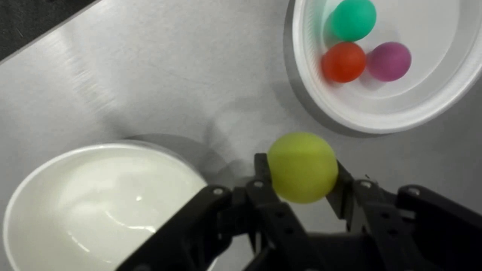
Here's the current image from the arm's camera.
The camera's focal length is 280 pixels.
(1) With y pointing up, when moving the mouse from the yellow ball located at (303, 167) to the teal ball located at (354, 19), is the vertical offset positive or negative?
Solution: Positive
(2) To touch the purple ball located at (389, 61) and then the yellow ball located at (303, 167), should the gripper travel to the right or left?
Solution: Left
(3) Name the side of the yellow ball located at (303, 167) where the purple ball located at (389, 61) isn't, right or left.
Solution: Left
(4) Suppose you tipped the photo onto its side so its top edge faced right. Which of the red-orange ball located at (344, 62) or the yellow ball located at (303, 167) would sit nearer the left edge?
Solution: The yellow ball
